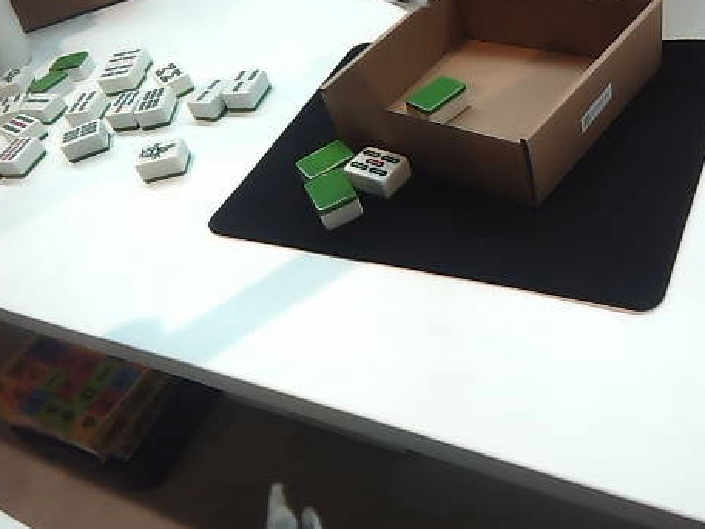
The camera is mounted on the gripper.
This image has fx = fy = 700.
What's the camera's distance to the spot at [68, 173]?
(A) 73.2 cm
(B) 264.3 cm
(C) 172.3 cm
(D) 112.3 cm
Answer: A
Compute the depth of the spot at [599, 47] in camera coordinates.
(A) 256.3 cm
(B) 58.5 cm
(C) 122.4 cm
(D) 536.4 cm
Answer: B
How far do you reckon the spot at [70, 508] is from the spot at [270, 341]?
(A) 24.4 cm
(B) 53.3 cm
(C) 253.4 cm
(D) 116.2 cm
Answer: D
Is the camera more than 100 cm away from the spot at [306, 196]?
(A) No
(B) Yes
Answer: A
